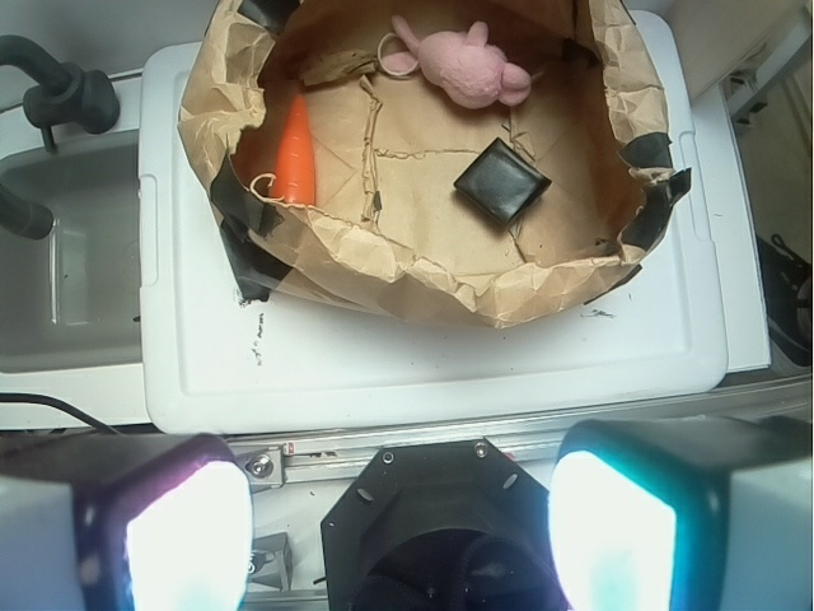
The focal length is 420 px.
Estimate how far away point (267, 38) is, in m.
0.217
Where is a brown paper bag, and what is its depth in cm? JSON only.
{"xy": [383, 260], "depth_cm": 17.9}
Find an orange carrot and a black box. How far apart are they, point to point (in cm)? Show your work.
Orange carrot: at (294, 153), depth ≈ 28.5 cm
Black box: at (504, 182), depth ≈ 27.3 cm
Gap in the image plane ≈ 14.2 cm
Depth gap = 28.5 − 27.3 = 1.2 cm
Distance = √(gap in the image plane² + depth gap²) = √(14.2² + 1.2²) = 14.3 cm
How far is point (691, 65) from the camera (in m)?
0.290
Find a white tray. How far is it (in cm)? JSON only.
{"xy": [420, 363], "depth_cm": 29.1}
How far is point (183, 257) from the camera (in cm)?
30.3
